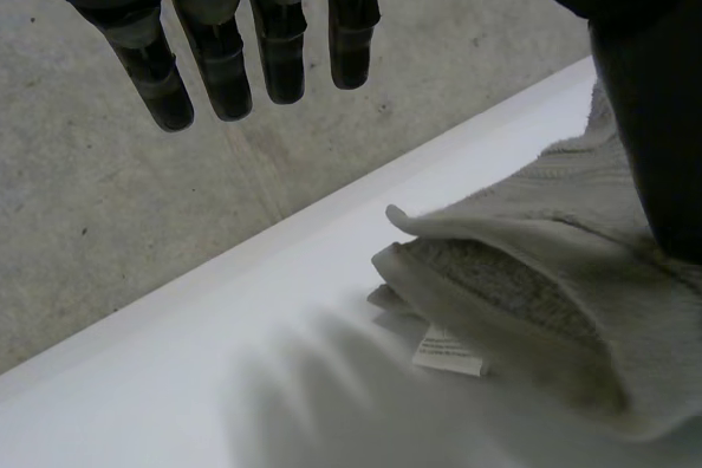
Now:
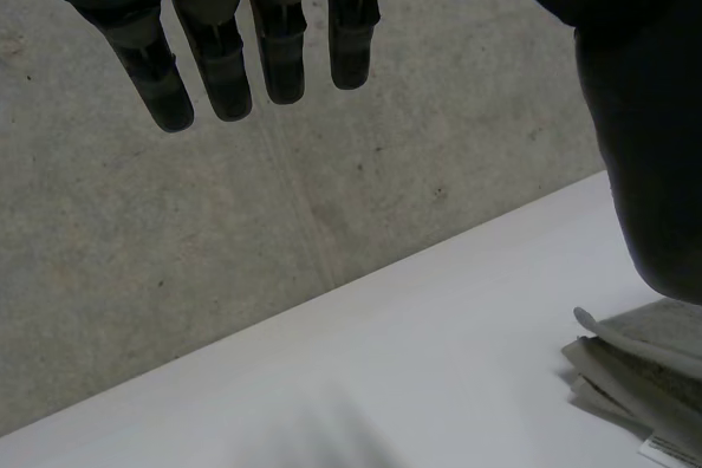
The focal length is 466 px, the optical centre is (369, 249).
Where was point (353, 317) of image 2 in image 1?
[299, 237]
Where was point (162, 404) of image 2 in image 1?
[94, 352]
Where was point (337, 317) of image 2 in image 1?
[282, 241]
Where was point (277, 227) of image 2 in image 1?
[209, 158]
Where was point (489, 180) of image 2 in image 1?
[435, 92]
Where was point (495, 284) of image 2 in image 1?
[445, 179]
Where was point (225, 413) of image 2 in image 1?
[158, 344]
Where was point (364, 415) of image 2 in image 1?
[305, 313]
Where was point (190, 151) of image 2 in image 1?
[96, 78]
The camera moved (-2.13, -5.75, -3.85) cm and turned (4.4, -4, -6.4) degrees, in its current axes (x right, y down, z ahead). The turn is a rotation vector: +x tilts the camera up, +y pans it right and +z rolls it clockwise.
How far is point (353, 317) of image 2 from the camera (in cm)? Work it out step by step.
In image 1: (299, 237)
Lens distortion: small
Corrected for the turn = (299, 237) rotated by (-4.4, 4, 6.4) degrees = (332, 267)
Parallax in y = 267 - 317 = -50 px
Pixels from centre = 267 - 249 = 18 px
Depth = (focal length * move down - pixels from centre * move ahead) / parallax = (466 * (-5.75) - 18 * (-3.85)) / (-50) = (-2679.5 - (-69.3)) / (-50) = -2610.2 / (-50) = 52.2 cm
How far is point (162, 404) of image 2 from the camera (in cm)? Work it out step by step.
In image 1: (94, 352)
Lens distortion: small
Corrected for the turn = (94, 352) rotated by (-4.4, 4, 6.4) degrees = (121, 356)
Parallax in y = 356 - 404 = -48 px
Pixels from centre = 356 - 249 = 107 px
Depth = (focal length * move down - pixels from centre * move ahead) / parallax = (466 * (-5.75) - 107 * (-3.85)) / (-48) = (-2679.5 - (-411.95)) / (-48) = -2267.55 / (-48) = 47.2 cm
